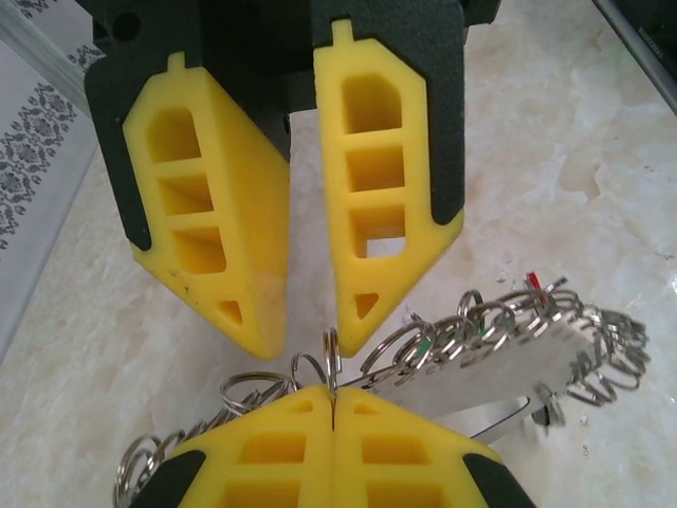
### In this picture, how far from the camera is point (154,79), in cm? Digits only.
8.0

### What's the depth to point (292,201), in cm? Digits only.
42.4

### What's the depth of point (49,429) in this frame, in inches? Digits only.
15.7

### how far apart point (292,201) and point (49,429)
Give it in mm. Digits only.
325

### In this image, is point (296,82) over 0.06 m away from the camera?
yes

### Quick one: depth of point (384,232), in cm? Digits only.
9.3

